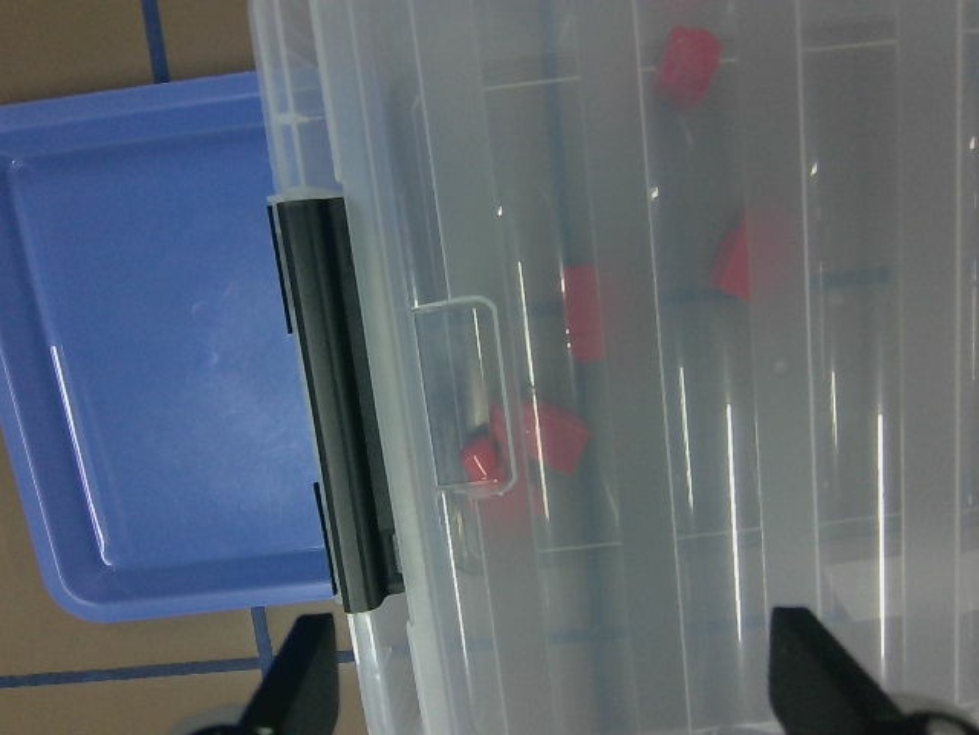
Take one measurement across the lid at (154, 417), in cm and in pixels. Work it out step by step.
Physical span: about 32.9 cm
Edges: (109, 92), (182, 614)
Apparent span = sqrt((182 - 109)^2 + (614 - 92)^2) = 527 px
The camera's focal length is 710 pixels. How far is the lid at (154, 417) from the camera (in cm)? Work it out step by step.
Distance = focal length * physical span / apparent span = 710 * 32.9 / 527 = 44.3 cm
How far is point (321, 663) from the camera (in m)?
0.13
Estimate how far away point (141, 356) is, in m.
0.46
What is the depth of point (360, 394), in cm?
28.9
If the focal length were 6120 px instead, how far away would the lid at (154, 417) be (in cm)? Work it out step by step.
Distance = focal length * physical span / apparent span = 6120 * 32.9 / 527 = 382.1 cm
